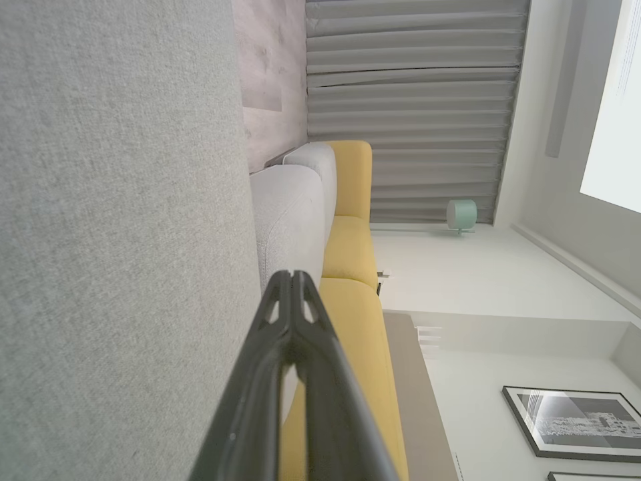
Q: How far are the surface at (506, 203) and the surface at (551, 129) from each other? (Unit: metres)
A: 0.78 m
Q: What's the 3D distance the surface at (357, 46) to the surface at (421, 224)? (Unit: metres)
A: 1.94 m
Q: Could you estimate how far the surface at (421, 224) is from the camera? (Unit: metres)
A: 3.75 m
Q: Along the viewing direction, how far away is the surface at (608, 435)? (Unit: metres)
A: 1.48 m
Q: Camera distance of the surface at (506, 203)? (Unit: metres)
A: 3.59 m
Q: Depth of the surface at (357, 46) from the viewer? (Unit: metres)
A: 3.26 m
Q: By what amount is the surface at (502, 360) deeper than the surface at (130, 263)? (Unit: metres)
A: 1.84 m
